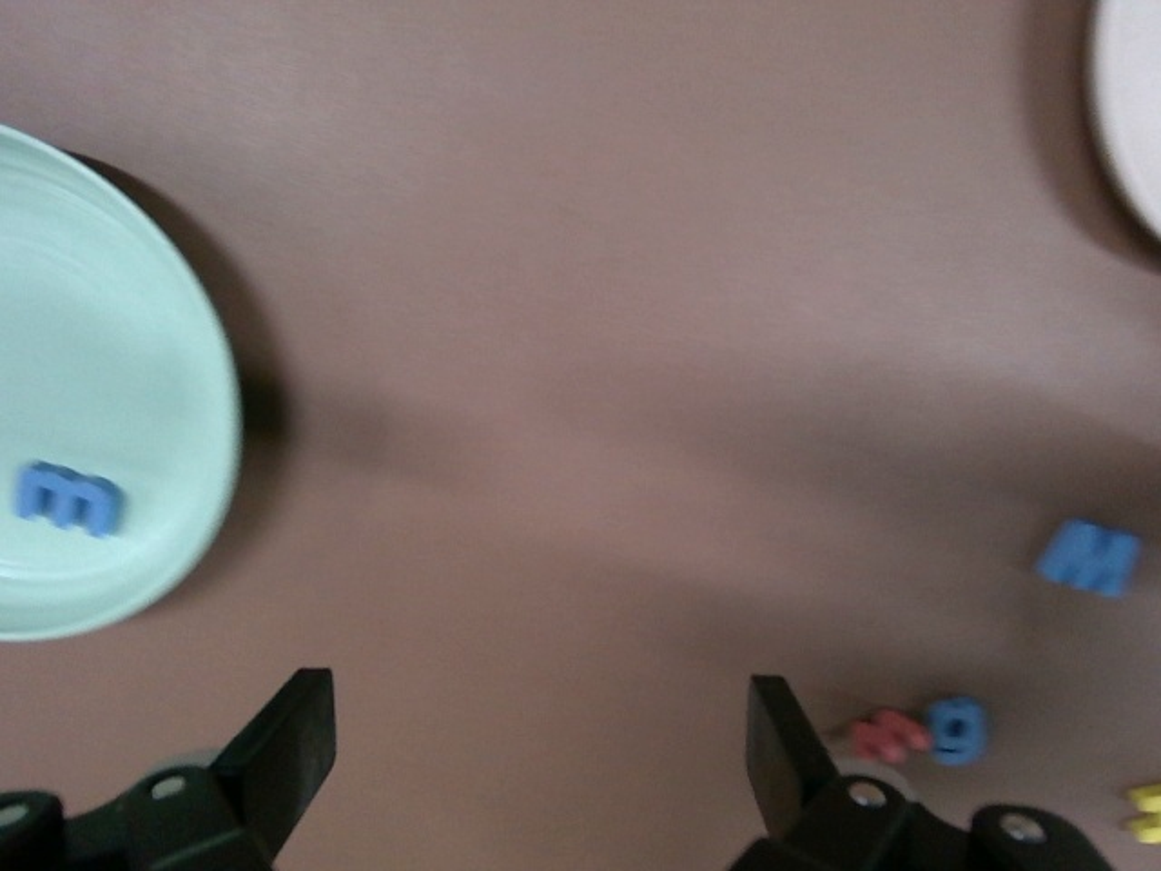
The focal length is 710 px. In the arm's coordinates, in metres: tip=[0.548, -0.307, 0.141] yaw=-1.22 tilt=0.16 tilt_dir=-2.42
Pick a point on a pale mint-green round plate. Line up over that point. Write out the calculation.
Pale mint-green round plate: pixel (118, 380)
Going straight down, the gripper lands at: (542, 507)
Error right in the picture: about -0.169 m
Error up in the picture: about 0.062 m
Picture right, in the arm's axes = (cos(yaw), sin(yaw)) = (cos(-1.22), sin(-1.22)) = (0.344, -0.939)
Picture up, in the arm's axes = (-sin(yaw), cos(yaw)) = (0.939, 0.344)
Move = error right * picture right + error up * picture up = -0.169 * (0.344, -0.939) + 0.062 * (0.939, 0.344) = (0.000, 0.180) m
New position = tip + move = (0.548, -0.307) + (0.000, 0.180) = (0.548, -0.127) m
Distance to move = sqrt(0.000^2 + 0.180^2) = 0.180 m
Lined up before moving (within 0.02 m)? 0.180 >= 0.02, so no
